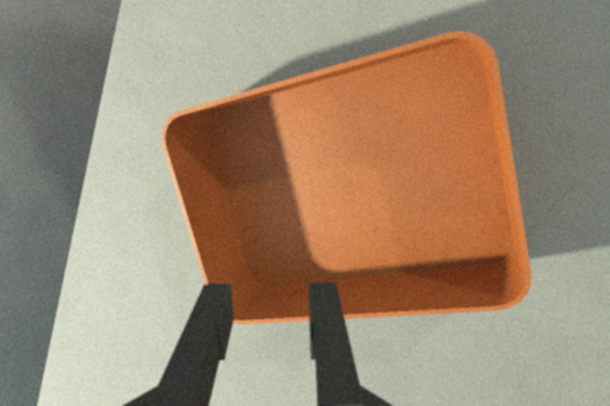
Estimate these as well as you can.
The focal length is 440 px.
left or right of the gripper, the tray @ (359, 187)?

My answer: right.

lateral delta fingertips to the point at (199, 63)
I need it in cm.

5.0 cm left to line up with the point at (199, 63).

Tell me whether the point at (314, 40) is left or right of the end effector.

That's right.

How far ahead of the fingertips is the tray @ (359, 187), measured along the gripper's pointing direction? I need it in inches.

4.7 in forward.

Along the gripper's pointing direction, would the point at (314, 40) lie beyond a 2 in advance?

yes

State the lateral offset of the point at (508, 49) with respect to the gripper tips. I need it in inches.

Just about 4.0 in right.

